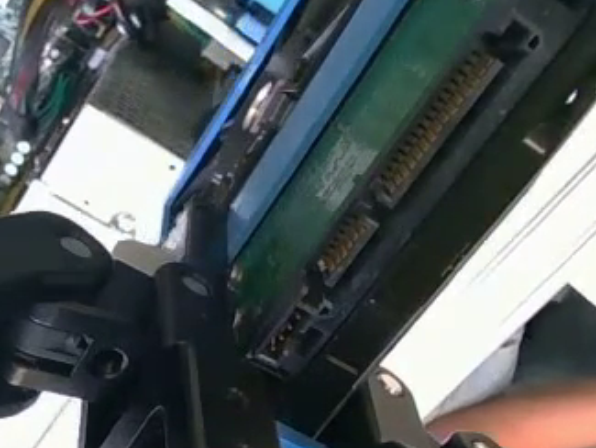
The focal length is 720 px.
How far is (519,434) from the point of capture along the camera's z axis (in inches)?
31.11

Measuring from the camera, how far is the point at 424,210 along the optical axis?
0.342ft

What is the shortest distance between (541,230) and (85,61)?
33.8cm

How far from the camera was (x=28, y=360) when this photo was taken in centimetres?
9.4

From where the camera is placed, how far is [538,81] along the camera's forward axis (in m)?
0.098

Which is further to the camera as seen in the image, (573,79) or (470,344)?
(470,344)

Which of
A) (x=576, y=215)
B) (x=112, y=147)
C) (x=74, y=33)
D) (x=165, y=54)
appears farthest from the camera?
(x=576, y=215)

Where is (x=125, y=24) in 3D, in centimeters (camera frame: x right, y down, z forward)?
(-8.8, -10.0, 37.3)

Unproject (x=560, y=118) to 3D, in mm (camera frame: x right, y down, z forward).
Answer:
(34, -13, 100)

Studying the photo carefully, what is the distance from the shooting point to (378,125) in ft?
0.365

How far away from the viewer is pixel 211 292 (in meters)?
0.108

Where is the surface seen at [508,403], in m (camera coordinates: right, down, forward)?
(0.236, 0.201, 0.814)

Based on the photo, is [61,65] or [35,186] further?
[61,65]

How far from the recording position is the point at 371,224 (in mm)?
107

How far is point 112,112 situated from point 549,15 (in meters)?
0.242

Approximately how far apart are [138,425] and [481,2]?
0.072 m

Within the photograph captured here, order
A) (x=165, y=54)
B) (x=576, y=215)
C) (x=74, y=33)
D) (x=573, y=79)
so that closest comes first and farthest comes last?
(x=573, y=79) → (x=165, y=54) → (x=74, y=33) → (x=576, y=215)

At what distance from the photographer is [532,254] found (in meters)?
0.551

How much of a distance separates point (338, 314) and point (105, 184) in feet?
0.759

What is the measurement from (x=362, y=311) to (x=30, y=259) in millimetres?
49

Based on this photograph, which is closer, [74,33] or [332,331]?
[332,331]

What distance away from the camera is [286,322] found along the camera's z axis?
111 mm

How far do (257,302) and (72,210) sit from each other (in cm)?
22.7
